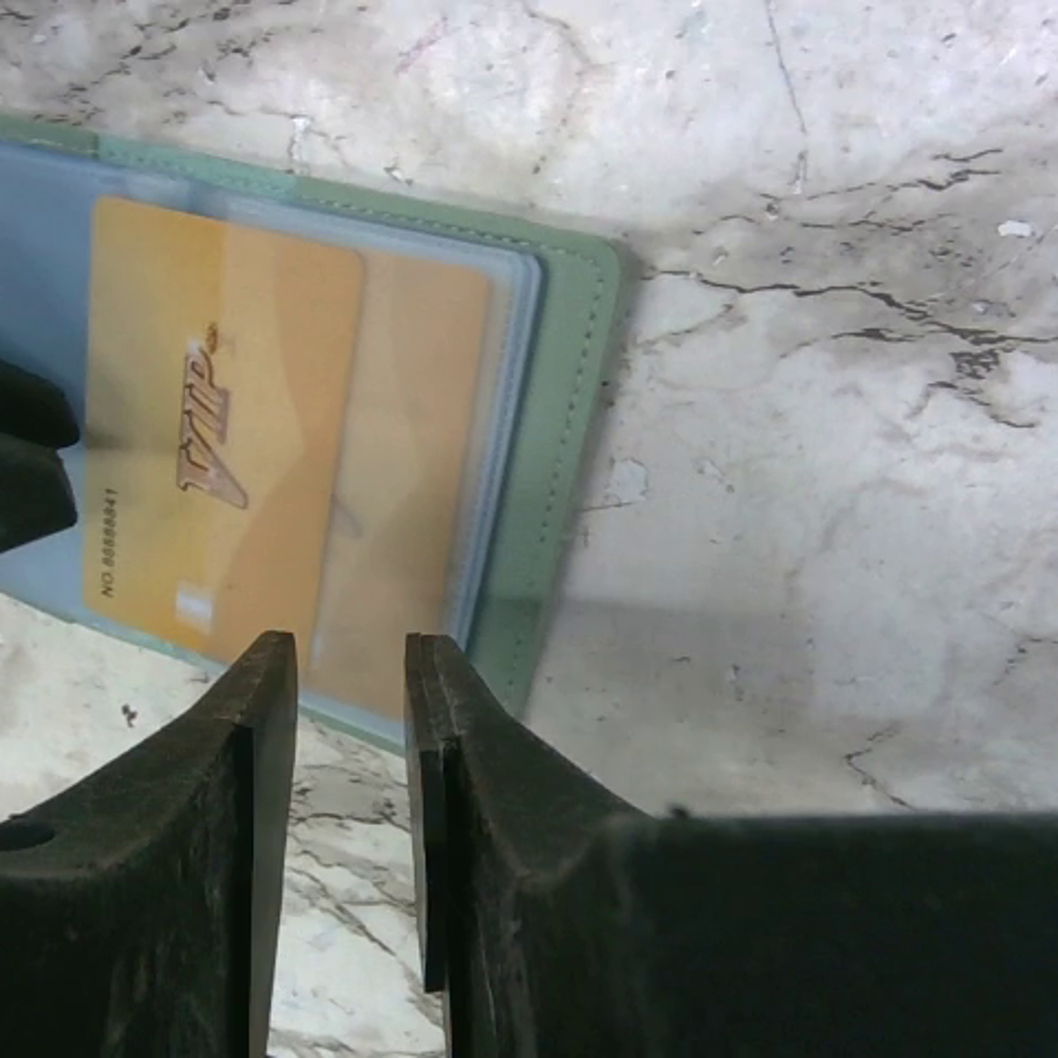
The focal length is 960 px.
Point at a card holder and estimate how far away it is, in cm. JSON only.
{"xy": [490, 287], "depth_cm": 15.2}
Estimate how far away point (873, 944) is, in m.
0.03
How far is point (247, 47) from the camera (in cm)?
16.3
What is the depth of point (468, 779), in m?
0.09
